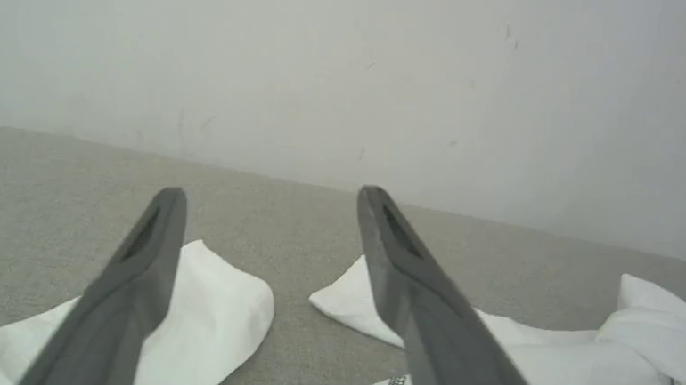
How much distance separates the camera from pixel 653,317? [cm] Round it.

32 cm

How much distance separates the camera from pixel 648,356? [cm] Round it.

30 cm

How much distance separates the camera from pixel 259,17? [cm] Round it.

53 cm

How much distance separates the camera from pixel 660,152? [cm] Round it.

73 cm

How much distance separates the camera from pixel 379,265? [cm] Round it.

9 cm

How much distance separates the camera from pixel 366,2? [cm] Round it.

54 cm

